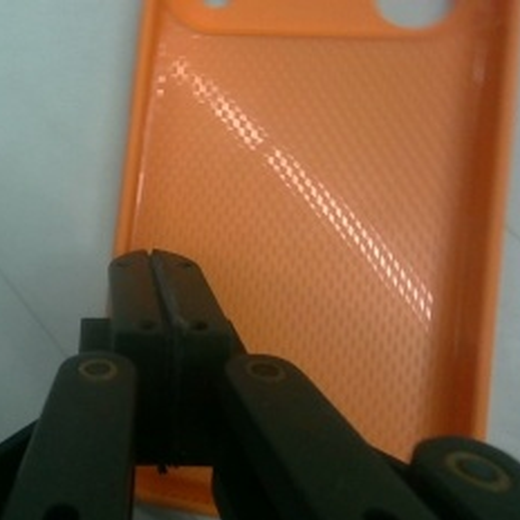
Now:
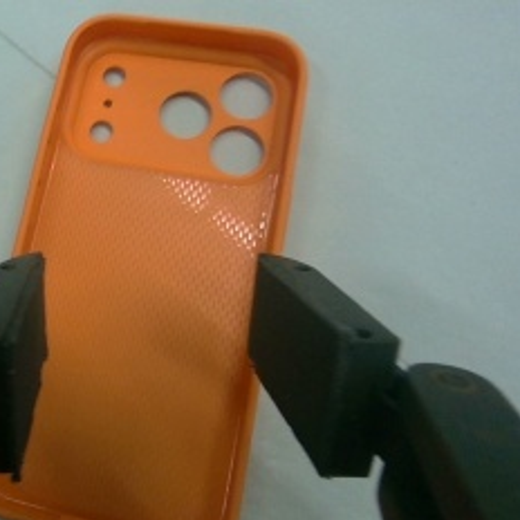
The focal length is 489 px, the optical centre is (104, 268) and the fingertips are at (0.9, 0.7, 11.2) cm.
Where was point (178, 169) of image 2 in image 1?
[329, 30]
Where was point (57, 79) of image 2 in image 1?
out of view
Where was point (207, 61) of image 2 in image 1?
out of view
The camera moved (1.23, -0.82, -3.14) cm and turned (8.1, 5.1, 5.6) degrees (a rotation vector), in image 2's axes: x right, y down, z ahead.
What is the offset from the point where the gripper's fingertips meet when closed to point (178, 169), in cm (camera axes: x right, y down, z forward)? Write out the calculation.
In image 1: (329, 30)
Lens distortion: small
Without the rotation = (329, 30) rotated by (-8.1, -5.1, -5.6) degrees = (249, 100)
Parallax in x = 249 − 178 = 71 px
Pixels from centre = 249 − 104 = 145 px
Depth = (focal length × move right − pixels from centre × move ahead) / parallax = (489 × 1.23 − 145 × (-3.14)) / 71 = (601.47 − (-455.3)) / 71 = 1056.77 / 71 = 14.9 cm
Right of the camera = (x − centre x) × depth / focal length = (178 − 104) × 14.9 / 489 = 2.3 cm
Down from the camera = (y − centre y) × depth / focal length = (169 − 268) × 14.9 / 489 = -3.0 cm
Offset = (right, down, depth) − fingertips = (2.3, -3.0, 14.9) − (0.9, 0.7, 11.2) = (1.4, -3.7, 3.7) cm
Between the fingers? no
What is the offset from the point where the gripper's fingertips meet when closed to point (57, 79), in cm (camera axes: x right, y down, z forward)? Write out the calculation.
In image 1: out of view, so can't triangulate
Estimated depth ≈ 15.9 cm
Right of the camera = (x − centre x) × depth / focal length = (57 − 104) × 15.9 / 489 = -1.5 cm
Down from the camera = (y − centre y) × depth / focal length = (79 − 268) × 15.9 / 489 = -6.1 cm
Offset = (right, down, depth) − fingertips = (-1.5, -6.1, 15.9) − (0.9, 0.7, 11.2) = (-2.4, -6.8, 4.7) cm
Between the fingers? no
